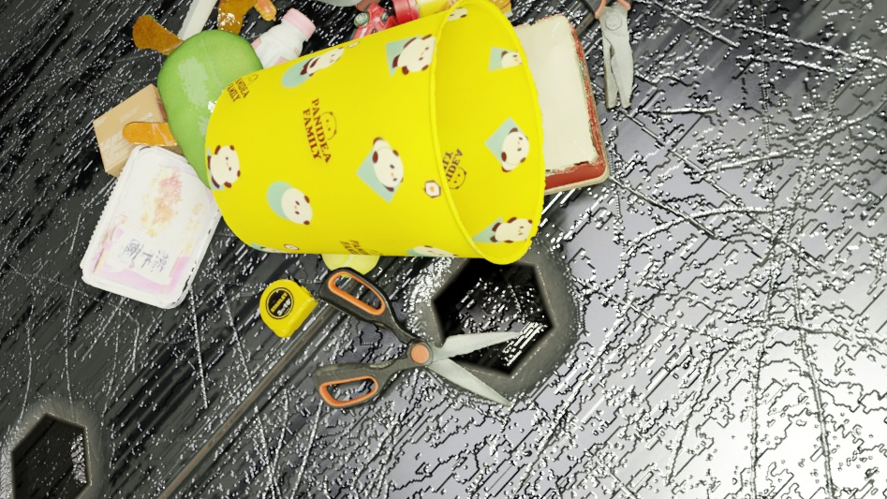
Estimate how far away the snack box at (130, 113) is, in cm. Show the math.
Endpoints: (99, 152), (164, 110)
True size ≈ 9.6 cm
Apparent size = √((164 − 99)² + (152 − 110)²) = 77 px
Focal length ≈ 860 px
Depth = focal length × true size ÷ apparent size = 860 × 9.6 ÷ 77 = 107.2 cm
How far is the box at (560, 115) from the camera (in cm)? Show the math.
Endpoints: (545, 17), (579, 187)
True size ≈ 17.6 cm
Apparent size = √((579 − 545)² + (187 − 17)²) = 173 px
Depth = focal length × true size ÷ apparent size = 860 × 17.6 ÷ 173 = 87.5 cm
